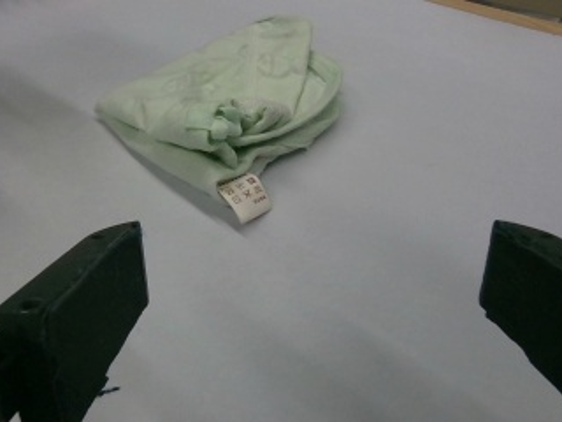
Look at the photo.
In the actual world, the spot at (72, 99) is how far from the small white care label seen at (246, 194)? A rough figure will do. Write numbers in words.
six inches
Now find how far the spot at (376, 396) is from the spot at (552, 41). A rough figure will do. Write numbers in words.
thirteen inches
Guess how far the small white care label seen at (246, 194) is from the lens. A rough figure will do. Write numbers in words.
seven inches
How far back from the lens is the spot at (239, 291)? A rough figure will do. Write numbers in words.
six inches
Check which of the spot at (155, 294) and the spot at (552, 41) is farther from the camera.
the spot at (552, 41)
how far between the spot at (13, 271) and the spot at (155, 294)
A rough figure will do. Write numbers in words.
two inches
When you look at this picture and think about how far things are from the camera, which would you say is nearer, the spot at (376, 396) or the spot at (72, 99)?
the spot at (376, 396)
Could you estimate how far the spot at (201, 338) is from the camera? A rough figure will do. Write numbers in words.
five inches
